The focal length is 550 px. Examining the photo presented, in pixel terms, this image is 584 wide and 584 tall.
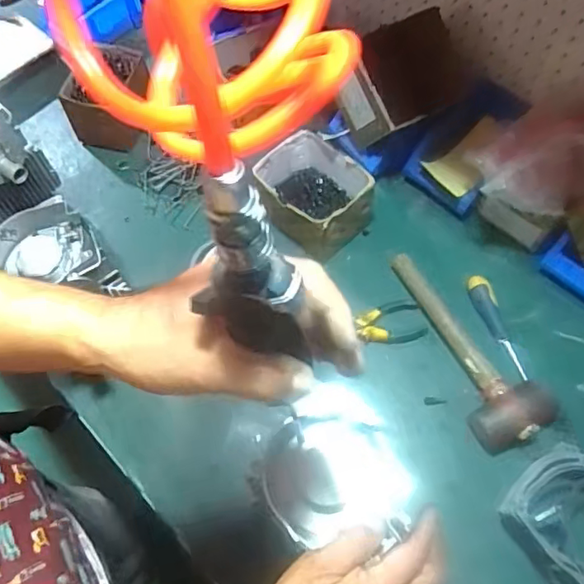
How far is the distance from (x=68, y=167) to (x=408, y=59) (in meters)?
0.576

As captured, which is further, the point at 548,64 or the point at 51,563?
the point at 548,64

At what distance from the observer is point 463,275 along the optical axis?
2.619ft

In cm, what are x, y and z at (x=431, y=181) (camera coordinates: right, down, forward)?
(21.1, -16.6, 82.8)

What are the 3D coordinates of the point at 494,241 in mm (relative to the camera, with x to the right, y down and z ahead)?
(298, -75, 808)

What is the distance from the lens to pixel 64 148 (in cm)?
93.2

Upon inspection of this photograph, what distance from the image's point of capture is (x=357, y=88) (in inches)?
29.43

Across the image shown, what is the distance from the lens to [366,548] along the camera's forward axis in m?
0.420

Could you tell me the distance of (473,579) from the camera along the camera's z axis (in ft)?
2.043

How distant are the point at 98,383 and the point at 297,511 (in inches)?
14.74

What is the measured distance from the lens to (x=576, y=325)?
0.727 m

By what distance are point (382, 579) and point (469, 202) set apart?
1.787 feet

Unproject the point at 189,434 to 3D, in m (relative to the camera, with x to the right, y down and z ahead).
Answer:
(-0.132, 0.182, 0.702)

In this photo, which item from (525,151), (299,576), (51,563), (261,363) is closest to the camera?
(261,363)

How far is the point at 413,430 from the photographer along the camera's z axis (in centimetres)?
70.6

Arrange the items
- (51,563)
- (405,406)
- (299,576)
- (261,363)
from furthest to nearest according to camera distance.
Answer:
1. (405,406)
2. (299,576)
3. (51,563)
4. (261,363)

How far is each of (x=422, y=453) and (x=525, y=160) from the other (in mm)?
378

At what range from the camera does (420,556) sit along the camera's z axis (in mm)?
432

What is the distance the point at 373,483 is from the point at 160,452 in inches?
11.95

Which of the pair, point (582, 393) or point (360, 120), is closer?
point (582, 393)

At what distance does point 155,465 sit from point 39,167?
45.3 cm

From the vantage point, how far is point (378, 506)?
50.6 cm

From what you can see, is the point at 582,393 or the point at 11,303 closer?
the point at 11,303
